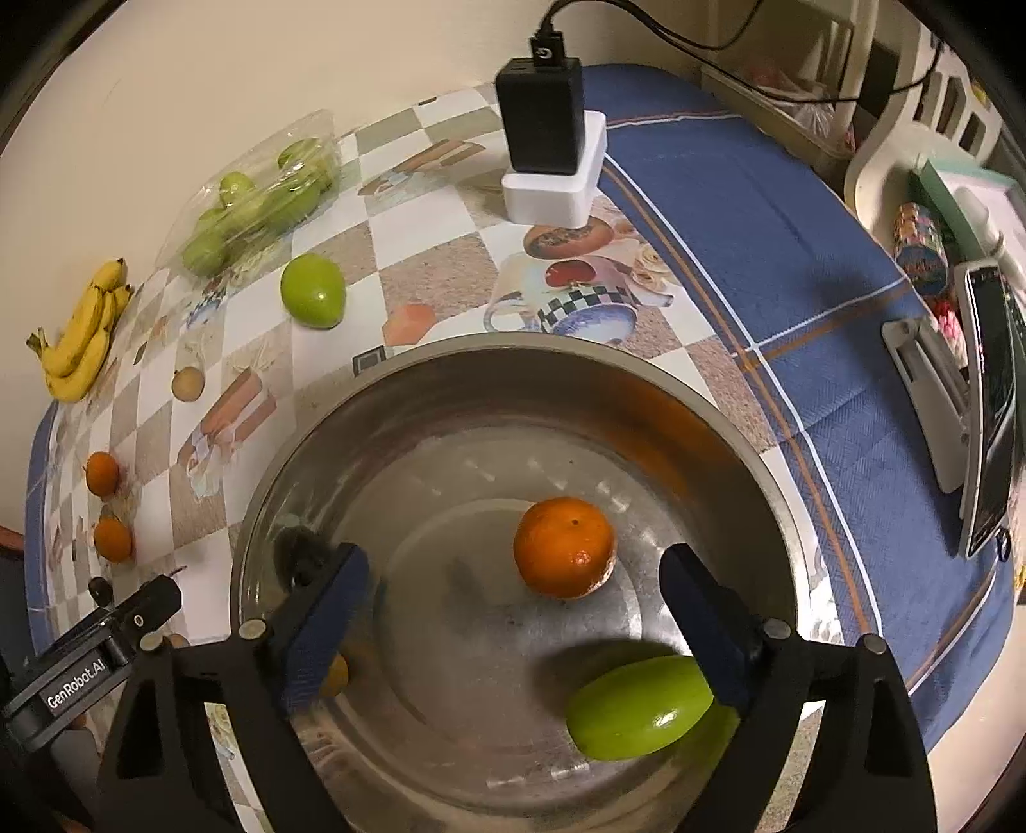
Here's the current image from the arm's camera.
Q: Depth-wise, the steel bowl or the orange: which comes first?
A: orange
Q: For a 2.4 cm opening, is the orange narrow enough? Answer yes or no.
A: no
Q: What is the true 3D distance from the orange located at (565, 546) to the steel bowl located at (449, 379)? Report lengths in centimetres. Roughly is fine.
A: 8
